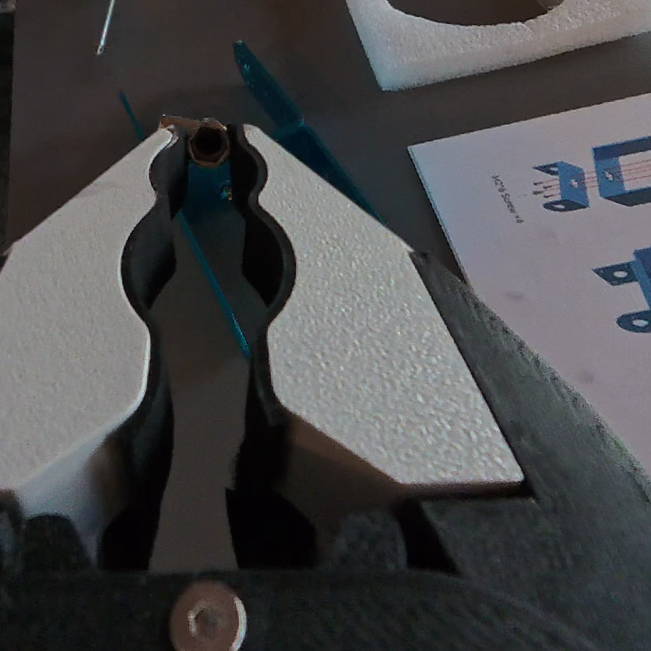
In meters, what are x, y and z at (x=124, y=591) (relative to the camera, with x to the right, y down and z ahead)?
(-0.017, 0.021, 0.056)

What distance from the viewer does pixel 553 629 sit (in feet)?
0.198

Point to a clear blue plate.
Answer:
(280, 119)

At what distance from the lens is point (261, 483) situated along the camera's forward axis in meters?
0.188

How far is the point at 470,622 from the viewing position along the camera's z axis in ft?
0.195

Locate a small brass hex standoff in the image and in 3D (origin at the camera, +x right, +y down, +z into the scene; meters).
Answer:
[205,145], at (-0.027, -0.041, 0.133)

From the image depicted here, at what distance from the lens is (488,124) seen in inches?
9.47

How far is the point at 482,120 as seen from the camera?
0.241m

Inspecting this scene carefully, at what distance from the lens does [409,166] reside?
0.768 ft

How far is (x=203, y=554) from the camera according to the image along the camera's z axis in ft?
0.598

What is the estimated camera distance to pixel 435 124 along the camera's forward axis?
9.54 inches
